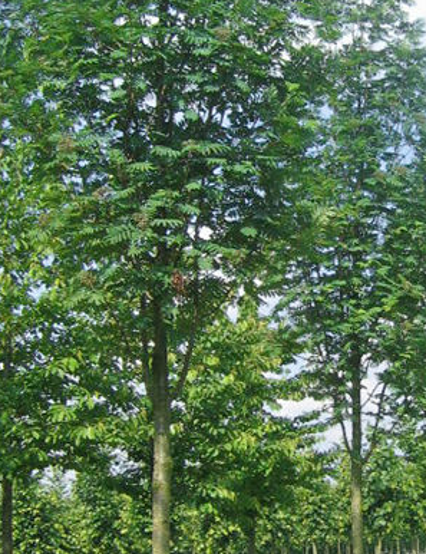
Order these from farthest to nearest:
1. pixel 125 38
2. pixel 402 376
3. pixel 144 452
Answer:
1. pixel 144 452
2. pixel 402 376
3. pixel 125 38

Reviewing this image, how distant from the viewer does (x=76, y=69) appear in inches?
312

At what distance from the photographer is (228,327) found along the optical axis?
56.9 feet

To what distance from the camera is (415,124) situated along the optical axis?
12.9 meters

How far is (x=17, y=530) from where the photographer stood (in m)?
30.6

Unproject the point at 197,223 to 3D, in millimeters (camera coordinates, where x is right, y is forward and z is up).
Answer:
(-128, 8374, 452)

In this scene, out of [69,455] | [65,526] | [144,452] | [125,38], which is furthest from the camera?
[65,526]

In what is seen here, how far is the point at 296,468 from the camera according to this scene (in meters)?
19.2

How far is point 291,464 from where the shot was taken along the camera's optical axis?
62.4 feet

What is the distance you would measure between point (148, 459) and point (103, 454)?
2220 millimetres

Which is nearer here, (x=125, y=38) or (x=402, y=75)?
(x=125, y=38)

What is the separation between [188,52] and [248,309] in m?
3.13

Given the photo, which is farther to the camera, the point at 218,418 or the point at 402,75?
the point at 218,418

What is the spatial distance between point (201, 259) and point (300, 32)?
7.47 feet

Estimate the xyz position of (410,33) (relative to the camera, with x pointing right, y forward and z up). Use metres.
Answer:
(2.64, 13.10, 3.23)

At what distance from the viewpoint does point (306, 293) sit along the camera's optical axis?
1187 cm

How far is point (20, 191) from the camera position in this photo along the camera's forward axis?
46.2 ft

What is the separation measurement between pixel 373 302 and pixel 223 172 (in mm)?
4490

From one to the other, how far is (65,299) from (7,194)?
18.8 ft

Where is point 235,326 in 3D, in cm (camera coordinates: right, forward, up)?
(43, 1837, -92)

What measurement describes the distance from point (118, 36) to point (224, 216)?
1733mm

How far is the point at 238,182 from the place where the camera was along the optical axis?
8326mm

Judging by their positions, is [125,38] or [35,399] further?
[35,399]
